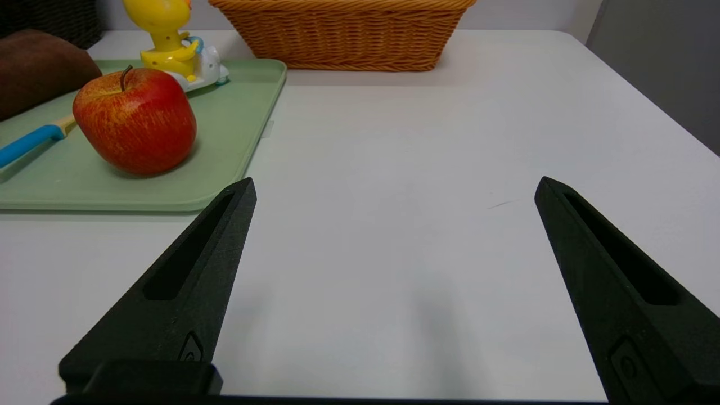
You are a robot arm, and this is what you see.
Which one is less deep in the scene, the spot at pixel 169,92 or the spot at pixel 634,314?

The spot at pixel 634,314, it seems.

depth check: the spot at pixel 233,82 vs the spot at pixel 357,170, which is farther

The farther one is the spot at pixel 233,82.

For this image, determine the depth of the spot at pixel 181,54. Report lengths in cm.

36 cm or so.

